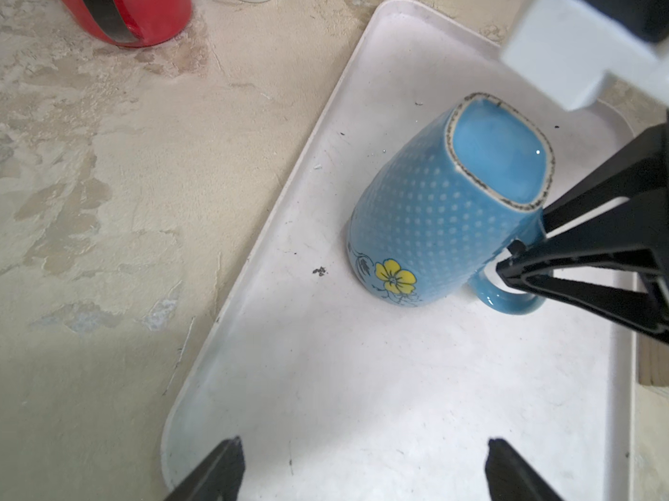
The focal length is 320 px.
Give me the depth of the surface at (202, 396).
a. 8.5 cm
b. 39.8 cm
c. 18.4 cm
c.
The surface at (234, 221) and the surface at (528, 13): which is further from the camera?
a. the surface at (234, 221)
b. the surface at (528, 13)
a.
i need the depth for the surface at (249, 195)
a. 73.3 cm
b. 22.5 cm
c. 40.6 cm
b.
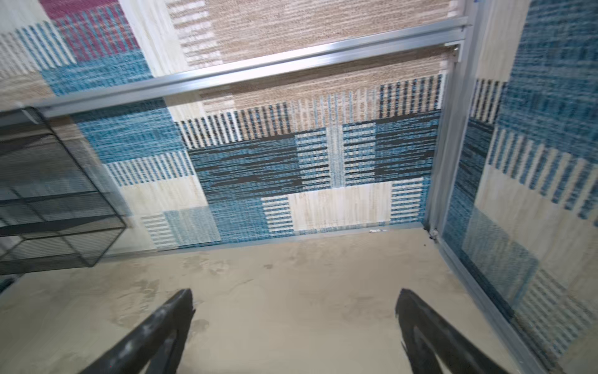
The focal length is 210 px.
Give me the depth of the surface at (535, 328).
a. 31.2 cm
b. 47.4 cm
a.
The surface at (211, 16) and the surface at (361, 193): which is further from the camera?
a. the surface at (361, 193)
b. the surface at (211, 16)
a.
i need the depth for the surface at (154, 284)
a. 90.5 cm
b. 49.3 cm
b.
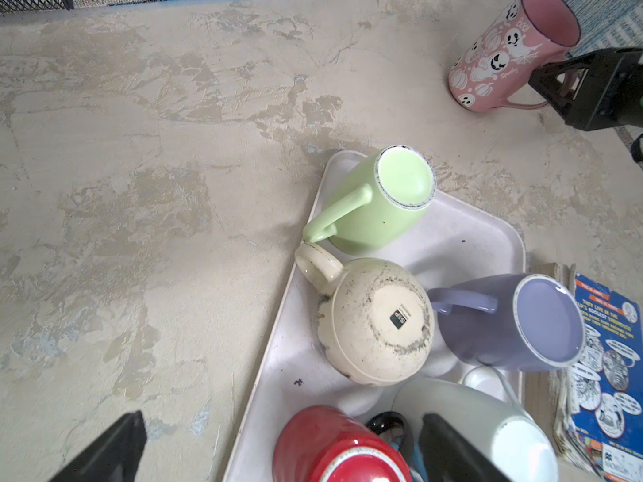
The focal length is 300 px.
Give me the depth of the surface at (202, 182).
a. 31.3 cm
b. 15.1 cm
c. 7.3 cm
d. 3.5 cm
a.
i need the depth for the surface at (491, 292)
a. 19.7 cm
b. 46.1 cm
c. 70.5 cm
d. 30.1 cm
d.
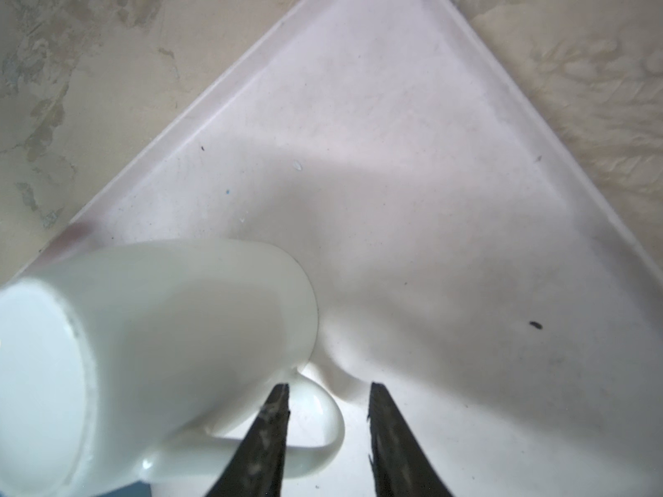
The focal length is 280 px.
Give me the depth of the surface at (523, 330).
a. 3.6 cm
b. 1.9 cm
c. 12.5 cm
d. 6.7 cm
c.
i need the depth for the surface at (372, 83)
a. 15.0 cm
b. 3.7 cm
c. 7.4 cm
a.
